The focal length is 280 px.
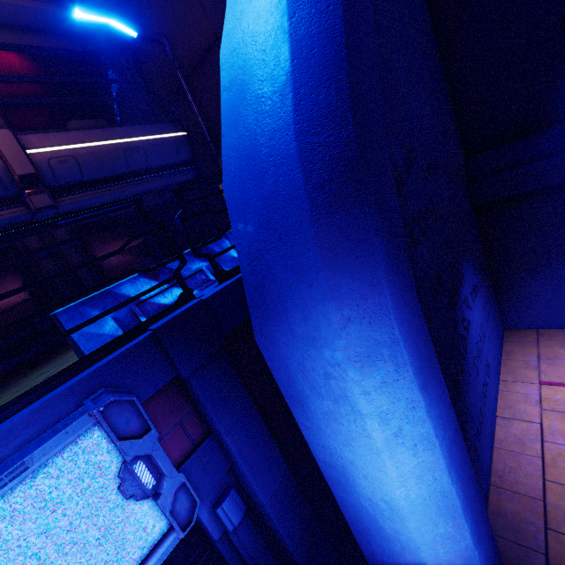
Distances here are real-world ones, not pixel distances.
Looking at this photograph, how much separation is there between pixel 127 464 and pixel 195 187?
2.87m

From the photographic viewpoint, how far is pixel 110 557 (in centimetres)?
217

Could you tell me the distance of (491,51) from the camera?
5.61 m

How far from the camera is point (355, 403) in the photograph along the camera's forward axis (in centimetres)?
221

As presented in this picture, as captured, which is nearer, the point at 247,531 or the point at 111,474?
the point at 111,474

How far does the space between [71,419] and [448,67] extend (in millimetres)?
8564

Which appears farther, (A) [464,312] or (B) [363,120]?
(A) [464,312]

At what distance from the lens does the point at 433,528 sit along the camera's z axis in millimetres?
2545

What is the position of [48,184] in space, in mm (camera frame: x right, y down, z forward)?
(-5537, -2313, 6699)

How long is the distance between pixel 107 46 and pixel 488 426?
1380cm

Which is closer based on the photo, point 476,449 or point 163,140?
point 476,449

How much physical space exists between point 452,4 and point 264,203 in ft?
22.6

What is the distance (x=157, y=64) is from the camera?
340 inches

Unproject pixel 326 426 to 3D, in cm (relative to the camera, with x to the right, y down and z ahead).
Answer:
(40, 134, 262)

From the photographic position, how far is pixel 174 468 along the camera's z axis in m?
2.46

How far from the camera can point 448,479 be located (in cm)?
243

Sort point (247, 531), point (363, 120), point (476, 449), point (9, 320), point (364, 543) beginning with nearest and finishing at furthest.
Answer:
point (363, 120) → point (364, 543) → point (247, 531) → point (476, 449) → point (9, 320)

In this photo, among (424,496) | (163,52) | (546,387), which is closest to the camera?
(424,496)

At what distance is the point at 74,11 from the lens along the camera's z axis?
5793mm

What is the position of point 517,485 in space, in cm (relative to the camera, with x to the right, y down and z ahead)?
(359, 311, 431)

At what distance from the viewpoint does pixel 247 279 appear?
2598 millimetres

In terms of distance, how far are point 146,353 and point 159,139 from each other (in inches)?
317

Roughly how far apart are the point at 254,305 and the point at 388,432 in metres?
1.52
